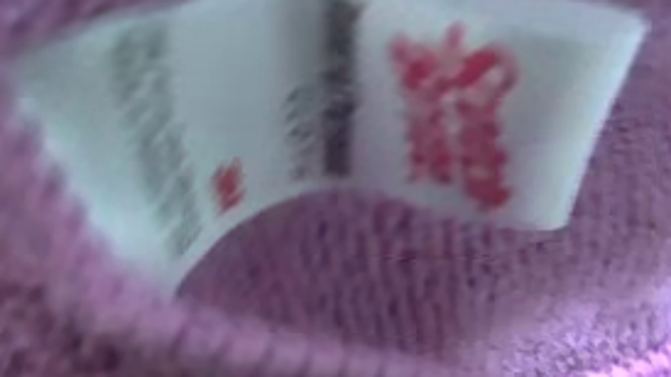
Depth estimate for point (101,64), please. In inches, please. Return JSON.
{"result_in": 2.9}
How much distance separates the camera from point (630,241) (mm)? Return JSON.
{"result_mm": 98}
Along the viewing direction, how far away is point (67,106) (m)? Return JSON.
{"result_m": 0.073}
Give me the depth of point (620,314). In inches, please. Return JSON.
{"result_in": 4.0}
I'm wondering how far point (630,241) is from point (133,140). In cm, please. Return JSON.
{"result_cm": 6.1}
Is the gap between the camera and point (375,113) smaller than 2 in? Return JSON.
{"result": false}
